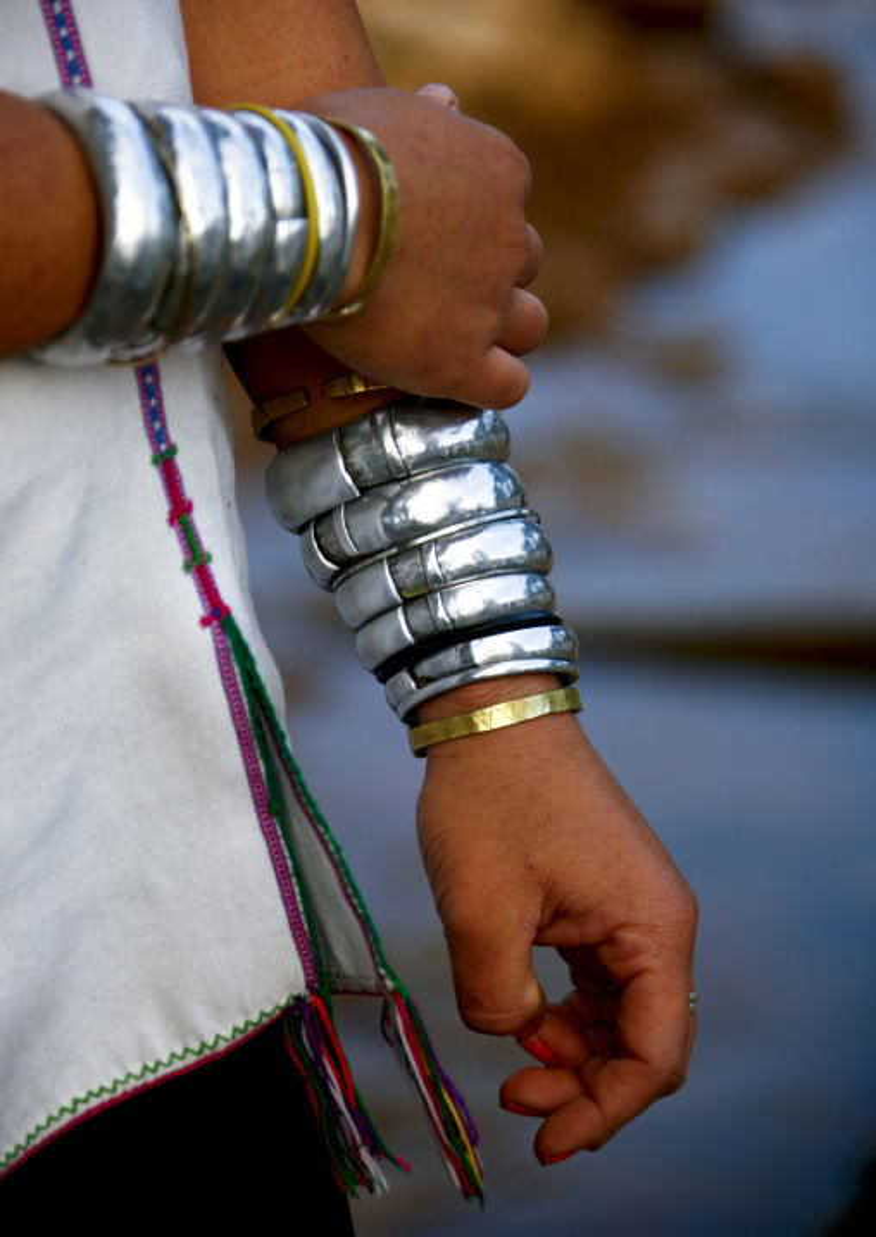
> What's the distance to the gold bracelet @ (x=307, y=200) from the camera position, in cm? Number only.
59.9
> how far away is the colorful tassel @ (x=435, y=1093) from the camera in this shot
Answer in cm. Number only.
70.1
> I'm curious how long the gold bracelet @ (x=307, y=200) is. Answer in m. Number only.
0.061
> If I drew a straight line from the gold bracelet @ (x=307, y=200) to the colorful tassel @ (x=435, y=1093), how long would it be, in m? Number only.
0.322
